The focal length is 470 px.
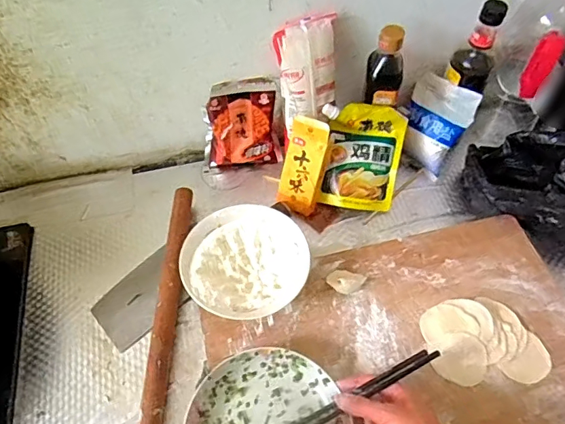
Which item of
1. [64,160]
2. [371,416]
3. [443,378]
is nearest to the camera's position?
[371,416]

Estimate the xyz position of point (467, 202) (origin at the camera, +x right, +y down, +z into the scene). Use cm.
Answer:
(30.1, -1.6, 78.4)

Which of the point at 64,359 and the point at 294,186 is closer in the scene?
the point at 64,359

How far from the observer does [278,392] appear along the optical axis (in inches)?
22.93

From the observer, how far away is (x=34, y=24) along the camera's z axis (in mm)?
572

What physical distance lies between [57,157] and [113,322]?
0.985 feet

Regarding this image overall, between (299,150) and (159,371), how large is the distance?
367 mm

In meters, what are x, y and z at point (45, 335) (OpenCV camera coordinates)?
(-0.337, 0.175, 0.652)

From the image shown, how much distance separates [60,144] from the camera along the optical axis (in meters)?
0.744

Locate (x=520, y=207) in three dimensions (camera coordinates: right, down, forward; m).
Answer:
(0.351, -0.007, 0.715)

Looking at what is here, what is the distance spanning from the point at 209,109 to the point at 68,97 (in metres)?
0.208

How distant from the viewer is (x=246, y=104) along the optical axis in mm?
753

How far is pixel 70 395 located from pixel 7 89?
0.428m

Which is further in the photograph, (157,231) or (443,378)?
(157,231)

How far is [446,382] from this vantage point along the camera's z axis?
23.52 inches

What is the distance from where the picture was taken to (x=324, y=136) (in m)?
0.679

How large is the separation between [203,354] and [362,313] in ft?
0.732

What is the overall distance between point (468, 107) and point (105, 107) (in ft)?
1.811

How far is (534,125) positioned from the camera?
84.5 cm

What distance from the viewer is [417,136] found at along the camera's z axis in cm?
77.8

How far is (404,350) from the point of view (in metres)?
0.619

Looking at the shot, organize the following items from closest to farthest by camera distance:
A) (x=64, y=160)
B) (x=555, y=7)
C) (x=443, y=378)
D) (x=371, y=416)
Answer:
1. (x=371, y=416)
2. (x=443, y=378)
3. (x=555, y=7)
4. (x=64, y=160)

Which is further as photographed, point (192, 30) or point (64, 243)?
point (64, 243)
